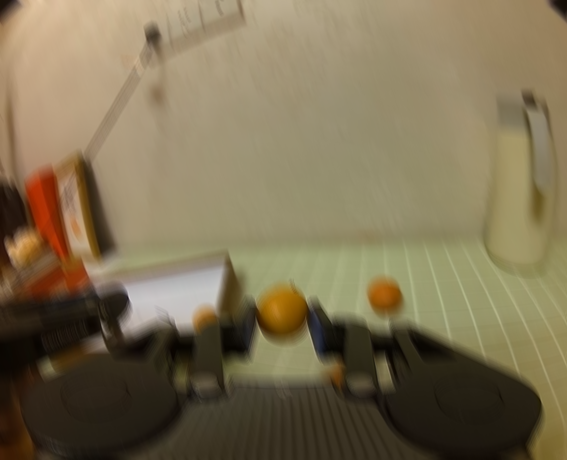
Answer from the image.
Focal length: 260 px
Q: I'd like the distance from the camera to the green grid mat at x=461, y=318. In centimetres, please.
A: It's about 26.3 cm away.
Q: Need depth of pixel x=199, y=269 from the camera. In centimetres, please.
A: That's 45.7 cm.
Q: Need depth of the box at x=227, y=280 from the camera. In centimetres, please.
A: It's about 39.8 cm away.
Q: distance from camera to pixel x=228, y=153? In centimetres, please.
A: Roughly 51.5 cm from the viewpoint.
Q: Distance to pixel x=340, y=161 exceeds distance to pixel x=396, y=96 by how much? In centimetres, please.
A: By about 8.4 cm.
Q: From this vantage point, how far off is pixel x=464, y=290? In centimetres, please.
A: It's about 30.6 cm away.
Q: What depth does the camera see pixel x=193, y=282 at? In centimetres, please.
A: About 46.4 cm from the camera.
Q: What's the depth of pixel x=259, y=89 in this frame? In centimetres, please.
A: It's 44.0 cm away.
